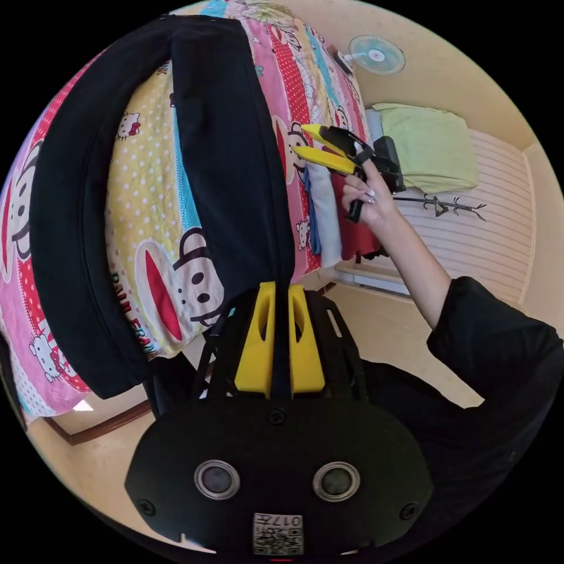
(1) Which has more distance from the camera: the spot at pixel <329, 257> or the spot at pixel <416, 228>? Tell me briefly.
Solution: the spot at pixel <416, 228>
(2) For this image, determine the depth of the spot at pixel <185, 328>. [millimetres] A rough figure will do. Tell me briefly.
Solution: Its depth is about 252 millimetres.
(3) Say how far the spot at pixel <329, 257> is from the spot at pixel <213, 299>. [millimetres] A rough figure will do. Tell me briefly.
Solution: It's about 355 millimetres.
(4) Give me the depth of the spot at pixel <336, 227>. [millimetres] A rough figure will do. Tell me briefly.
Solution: The depth is 443 millimetres.
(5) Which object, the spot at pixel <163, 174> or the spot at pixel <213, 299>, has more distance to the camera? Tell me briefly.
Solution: The spot at pixel <213, 299>, by depth.
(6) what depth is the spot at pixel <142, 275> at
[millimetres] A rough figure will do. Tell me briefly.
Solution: I'd say 184 millimetres.
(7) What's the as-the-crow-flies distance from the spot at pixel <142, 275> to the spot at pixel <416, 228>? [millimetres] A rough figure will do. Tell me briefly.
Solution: Roughly 2478 millimetres in a straight line.
